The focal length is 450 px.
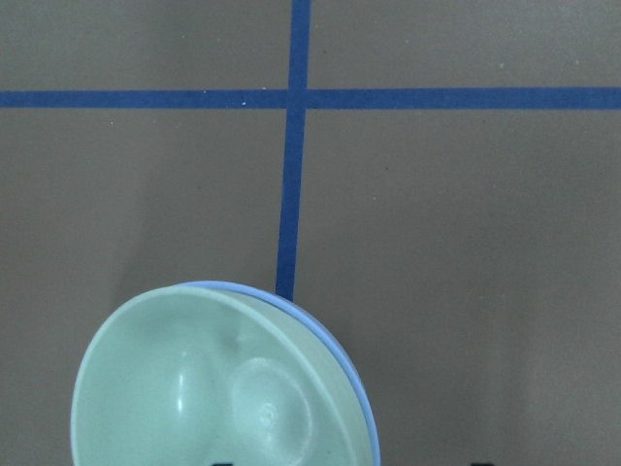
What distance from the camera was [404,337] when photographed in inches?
9.36

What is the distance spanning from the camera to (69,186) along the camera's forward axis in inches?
11.61

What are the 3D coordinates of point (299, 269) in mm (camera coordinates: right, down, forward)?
(-6, 22, 254)

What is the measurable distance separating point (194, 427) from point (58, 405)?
0.12 meters

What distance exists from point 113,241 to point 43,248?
0.06 meters

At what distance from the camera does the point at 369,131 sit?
0.803 feet

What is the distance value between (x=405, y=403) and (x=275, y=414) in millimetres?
69

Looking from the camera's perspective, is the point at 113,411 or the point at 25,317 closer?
the point at 113,411

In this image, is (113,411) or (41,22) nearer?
(113,411)

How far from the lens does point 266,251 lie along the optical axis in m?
0.26

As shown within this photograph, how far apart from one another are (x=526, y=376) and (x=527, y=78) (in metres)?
0.15

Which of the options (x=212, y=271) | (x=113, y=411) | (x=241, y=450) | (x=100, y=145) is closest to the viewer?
(x=113, y=411)

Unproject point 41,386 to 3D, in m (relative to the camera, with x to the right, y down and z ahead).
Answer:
(-0.181, 0.104, 0.299)

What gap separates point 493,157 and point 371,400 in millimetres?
143

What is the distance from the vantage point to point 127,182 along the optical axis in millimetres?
283

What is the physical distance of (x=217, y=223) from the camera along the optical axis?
0.877 ft

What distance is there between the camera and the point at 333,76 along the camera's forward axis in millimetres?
250

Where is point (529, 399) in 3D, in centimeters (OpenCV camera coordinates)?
(10.8, 8.3, 22.1)

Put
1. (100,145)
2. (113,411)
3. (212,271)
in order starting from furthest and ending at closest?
(100,145) → (212,271) → (113,411)

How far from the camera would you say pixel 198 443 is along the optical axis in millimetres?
232

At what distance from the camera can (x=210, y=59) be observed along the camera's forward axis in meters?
0.27

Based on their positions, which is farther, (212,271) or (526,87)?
(212,271)

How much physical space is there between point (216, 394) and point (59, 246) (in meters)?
0.15
